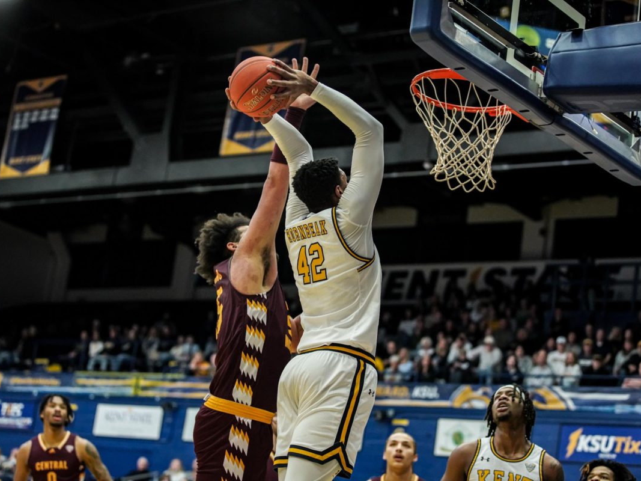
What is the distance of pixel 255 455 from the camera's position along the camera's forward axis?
4488 mm

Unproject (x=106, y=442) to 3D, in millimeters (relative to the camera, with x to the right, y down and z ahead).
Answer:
(-4384, 4131, 18698)

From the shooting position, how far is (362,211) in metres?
4.10

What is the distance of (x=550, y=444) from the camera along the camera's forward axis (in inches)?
553

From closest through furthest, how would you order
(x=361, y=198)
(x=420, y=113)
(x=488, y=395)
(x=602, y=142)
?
(x=361, y=198)
(x=602, y=142)
(x=420, y=113)
(x=488, y=395)

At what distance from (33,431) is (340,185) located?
1656 cm

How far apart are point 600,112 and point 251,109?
6.64 feet

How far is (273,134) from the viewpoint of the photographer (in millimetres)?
4540

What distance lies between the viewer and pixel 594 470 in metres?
6.01

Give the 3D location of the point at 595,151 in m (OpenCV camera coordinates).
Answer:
(1.63, -0.53, 5.45)

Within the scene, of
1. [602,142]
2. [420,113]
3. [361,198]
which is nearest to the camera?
[361,198]

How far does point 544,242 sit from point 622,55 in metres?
18.9

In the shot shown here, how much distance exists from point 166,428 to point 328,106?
48.0 ft

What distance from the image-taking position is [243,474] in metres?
4.47

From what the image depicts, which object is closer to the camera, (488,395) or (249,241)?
(249,241)

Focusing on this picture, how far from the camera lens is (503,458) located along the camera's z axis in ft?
19.1

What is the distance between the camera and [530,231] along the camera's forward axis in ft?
76.8

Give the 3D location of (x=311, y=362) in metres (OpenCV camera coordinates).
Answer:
(-0.04, 0.54, 4.02)

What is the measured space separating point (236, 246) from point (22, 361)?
19703mm

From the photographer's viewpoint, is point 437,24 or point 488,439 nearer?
point 437,24

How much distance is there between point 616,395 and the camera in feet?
45.6

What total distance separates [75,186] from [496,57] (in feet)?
56.6

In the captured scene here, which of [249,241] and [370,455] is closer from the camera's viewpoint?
[249,241]
